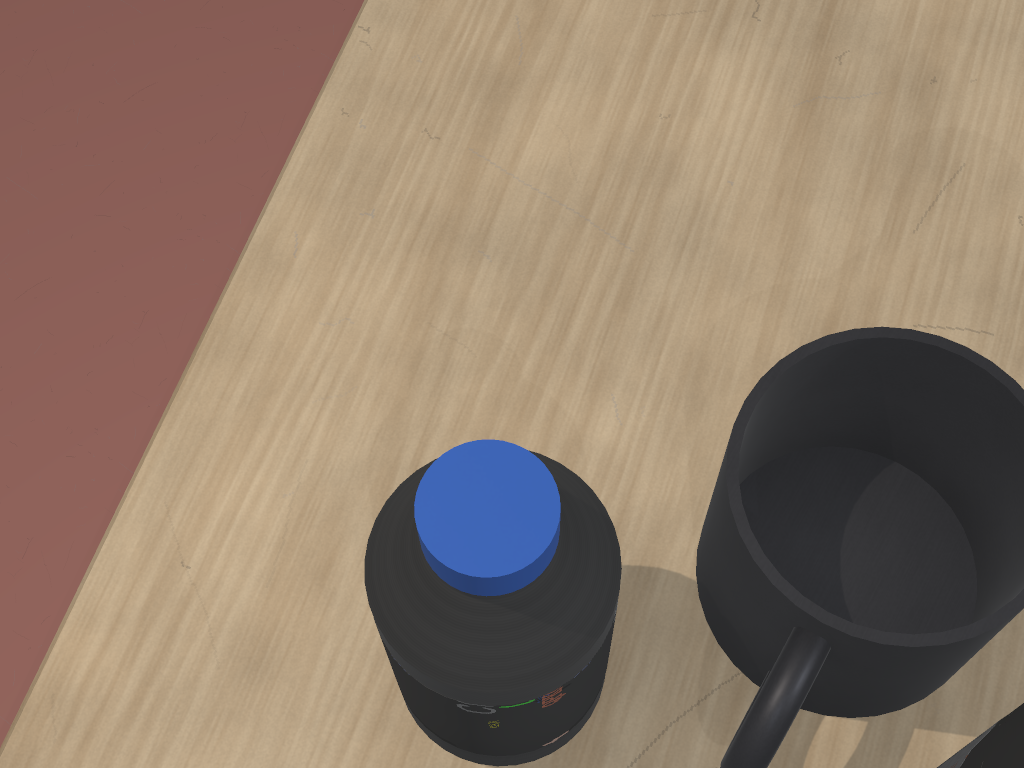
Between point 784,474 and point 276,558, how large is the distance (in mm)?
150

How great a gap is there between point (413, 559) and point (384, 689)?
0.354ft

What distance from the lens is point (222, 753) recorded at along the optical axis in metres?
0.410

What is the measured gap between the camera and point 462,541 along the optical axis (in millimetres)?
302

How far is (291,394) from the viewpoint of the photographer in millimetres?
455

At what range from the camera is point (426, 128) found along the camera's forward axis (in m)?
0.495

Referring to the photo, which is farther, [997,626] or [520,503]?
[997,626]

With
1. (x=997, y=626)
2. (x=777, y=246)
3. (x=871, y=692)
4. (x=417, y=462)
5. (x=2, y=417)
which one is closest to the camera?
(x=997, y=626)

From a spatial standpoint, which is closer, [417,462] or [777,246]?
[417,462]

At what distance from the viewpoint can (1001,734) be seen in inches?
9.18

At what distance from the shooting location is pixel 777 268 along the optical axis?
47.1cm

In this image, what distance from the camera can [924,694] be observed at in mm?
404

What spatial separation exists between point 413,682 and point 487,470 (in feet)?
0.222

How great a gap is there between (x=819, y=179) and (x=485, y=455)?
219mm

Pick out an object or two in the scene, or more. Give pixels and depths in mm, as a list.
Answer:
- bottle (495, 600): 314 mm

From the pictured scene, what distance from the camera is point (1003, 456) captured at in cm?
38.8

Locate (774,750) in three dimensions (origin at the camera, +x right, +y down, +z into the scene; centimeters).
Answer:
(6.2, 8.6, 35.0)

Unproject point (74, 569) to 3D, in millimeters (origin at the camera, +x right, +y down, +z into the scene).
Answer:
(-344, 146, 1172)
